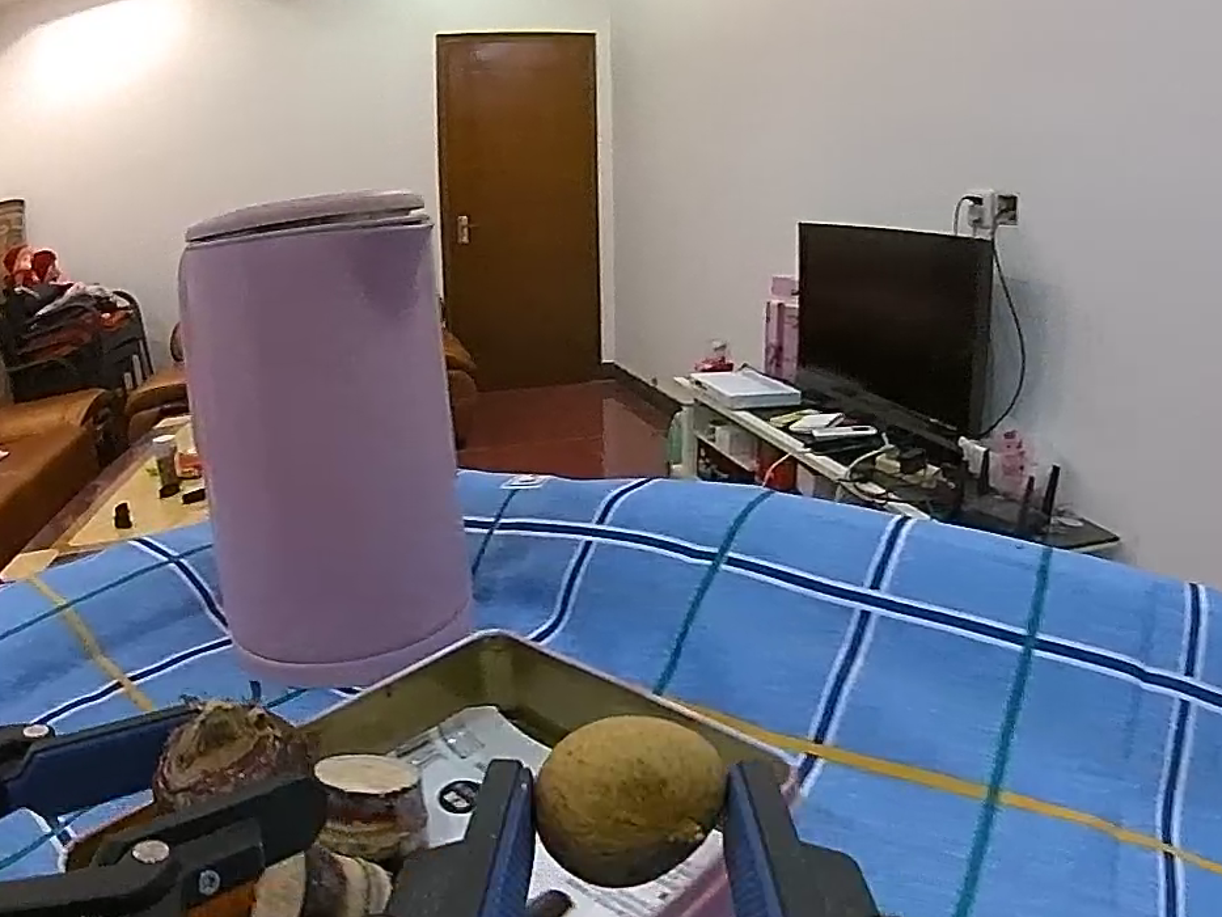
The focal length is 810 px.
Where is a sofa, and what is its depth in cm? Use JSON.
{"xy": [29, 482], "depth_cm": 211.2}
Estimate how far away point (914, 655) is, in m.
0.335
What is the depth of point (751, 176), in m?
2.588
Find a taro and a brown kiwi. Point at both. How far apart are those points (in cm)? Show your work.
Taro: at (225, 743), depth: about 16.2 cm
Brown kiwi: at (628, 814), depth: about 11.0 cm
Difference across the image: about 9.0 cm
Depth difference = 16.2 - 11.0 = 5.2 cm
Distance = sqrt(difference across the image^2 + depth difference^2) = sqrt(9.0^2 + 5.2^2) = 10.4 cm
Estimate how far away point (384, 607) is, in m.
0.370
